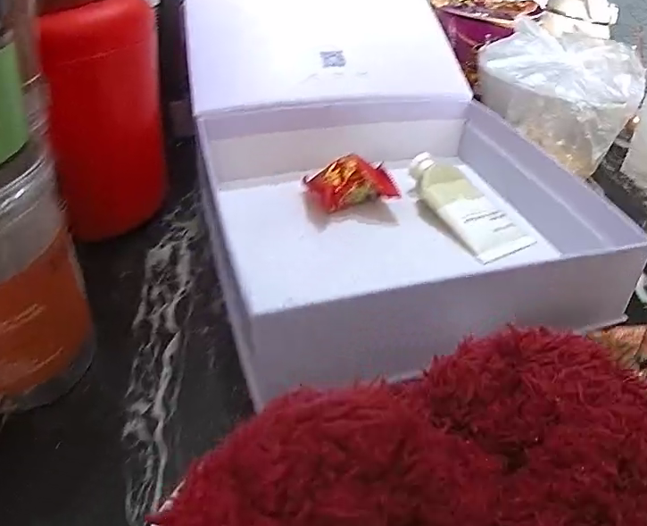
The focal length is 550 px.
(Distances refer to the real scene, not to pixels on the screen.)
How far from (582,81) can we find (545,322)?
237 mm

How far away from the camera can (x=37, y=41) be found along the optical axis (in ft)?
0.822

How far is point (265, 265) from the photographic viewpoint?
328 mm

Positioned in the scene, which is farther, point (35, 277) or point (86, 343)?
point (86, 343)

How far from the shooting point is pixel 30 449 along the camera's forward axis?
222 millimetres

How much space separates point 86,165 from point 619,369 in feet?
1.040

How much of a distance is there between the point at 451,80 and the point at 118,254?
29.3 cm

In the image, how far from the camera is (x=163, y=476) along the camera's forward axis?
0.216 meters

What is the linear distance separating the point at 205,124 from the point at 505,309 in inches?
9.70

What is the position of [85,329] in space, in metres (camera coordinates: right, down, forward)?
(-0.123, 0.030, 0.261)

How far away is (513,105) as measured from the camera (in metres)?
0.410

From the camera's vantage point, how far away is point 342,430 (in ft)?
0.252

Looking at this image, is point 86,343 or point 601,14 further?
point 601,14

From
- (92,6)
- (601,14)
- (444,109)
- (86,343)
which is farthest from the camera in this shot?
(601,14)

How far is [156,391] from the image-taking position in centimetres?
25.4

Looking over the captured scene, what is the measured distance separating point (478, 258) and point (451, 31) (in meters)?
0.361

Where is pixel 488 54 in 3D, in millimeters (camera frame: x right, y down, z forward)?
(135, -185, 437)

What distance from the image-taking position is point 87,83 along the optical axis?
0.959ft

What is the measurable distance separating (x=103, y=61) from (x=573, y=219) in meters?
0.310

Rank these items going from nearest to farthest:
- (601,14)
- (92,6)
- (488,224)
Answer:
(92,6), (488,224), (601,14)

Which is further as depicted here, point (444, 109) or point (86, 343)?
point (444, 109)

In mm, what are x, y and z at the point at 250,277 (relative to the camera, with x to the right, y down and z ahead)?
(-43, 8, 319)

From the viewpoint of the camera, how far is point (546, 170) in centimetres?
35.3
